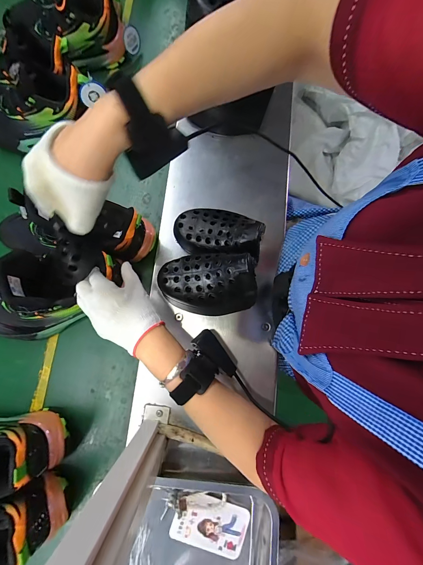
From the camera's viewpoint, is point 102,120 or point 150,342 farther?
point 150,342

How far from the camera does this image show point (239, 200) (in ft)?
1.656

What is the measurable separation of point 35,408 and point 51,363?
2.95 inches

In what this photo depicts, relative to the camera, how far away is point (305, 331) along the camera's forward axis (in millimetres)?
256

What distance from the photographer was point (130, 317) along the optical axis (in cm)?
30.4

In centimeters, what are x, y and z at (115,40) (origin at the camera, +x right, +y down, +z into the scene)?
(-20.7, -52.2, 54.2)

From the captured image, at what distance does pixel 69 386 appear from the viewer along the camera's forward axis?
1.465 feet

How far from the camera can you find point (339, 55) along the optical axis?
0.659 feet

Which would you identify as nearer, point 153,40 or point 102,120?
point 102,120

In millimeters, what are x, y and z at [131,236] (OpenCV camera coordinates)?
(-124, -71, 388)

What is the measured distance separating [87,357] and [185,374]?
25.1 centimetres

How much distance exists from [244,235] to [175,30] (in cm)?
58.6

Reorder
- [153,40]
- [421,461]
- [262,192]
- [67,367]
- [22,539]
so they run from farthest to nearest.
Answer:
[153,40] → [262,192] → [67,367] → [22,539] → [421,461]

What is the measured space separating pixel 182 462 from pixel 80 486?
175 millimetres

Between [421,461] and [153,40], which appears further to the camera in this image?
[153,40]

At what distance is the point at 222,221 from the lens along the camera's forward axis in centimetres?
40.7

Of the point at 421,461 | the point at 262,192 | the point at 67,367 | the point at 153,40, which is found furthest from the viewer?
the point at 153,40

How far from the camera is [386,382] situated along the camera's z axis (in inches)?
7.30

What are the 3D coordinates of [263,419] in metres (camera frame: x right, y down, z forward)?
(0.066, 0.172, 0.315)

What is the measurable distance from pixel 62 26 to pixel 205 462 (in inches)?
33.78

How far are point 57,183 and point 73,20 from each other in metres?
0.506

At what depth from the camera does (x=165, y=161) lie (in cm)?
29.1

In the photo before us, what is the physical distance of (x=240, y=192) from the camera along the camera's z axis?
1.665 feet
